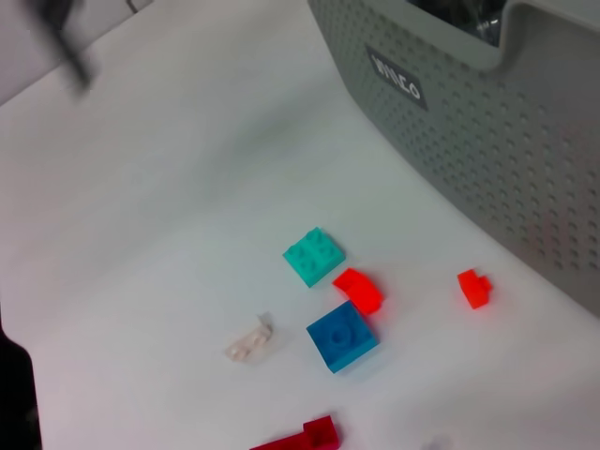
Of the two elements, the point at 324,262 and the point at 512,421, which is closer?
the point at 512,421

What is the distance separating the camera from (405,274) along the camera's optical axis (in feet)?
1.161

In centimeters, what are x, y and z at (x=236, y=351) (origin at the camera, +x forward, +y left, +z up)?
(36.7, 4.5, -8.0)

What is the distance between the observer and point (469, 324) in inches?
12.57

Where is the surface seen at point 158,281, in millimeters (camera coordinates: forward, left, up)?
(437, 113, -42)

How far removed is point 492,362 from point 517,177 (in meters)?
0.106

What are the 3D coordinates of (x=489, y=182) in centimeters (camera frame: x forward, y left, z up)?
(28.1, -9.1, 2.2)

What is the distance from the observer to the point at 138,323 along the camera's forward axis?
42.1 centimetres

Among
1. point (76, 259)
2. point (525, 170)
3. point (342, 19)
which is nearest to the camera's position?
point (525, 170)

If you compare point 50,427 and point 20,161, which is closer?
point 50,427

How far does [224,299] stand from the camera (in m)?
0.401

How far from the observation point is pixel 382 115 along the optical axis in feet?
1.225

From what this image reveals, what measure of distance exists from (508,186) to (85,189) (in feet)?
1.367

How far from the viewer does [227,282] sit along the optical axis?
1.340ft

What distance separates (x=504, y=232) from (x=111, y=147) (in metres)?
0.410

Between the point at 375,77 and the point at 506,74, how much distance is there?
14.0 cm

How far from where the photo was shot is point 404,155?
1.286 feet

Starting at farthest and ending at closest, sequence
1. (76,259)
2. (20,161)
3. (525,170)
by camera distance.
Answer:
(20,161) → (76,259) → (525,170)

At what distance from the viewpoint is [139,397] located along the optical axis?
0.383 meters

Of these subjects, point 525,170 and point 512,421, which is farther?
point 512,421

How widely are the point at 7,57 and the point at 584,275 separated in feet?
2.291

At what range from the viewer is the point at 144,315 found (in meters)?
0.423

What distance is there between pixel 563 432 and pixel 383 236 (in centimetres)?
15.6
